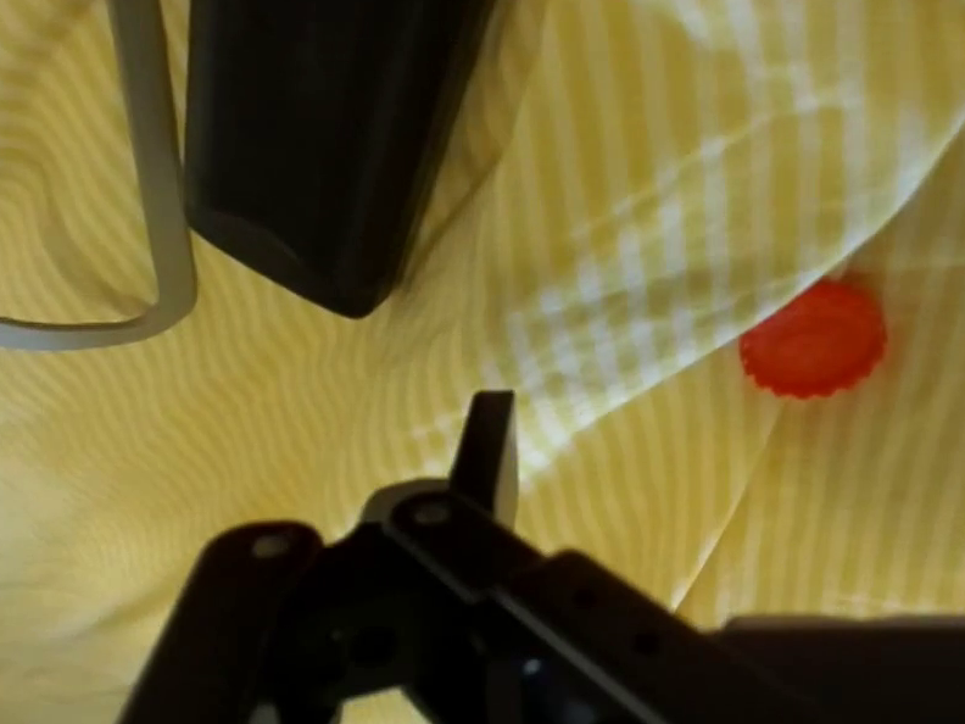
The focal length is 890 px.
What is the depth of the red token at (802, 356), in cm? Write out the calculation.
True span: about 3.2 cm
Endpoints: (761, 385), (877, 304)
Span in pixels = sqrt((877 - 761)^2 + (385 - 304)^2) = 141 px
Distance from the camera = focal length * true span / span in pixels = 890 * 3.2 / 141 = 20.2 cm
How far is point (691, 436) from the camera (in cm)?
22.6
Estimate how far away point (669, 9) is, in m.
0.131
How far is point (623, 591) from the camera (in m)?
0.092
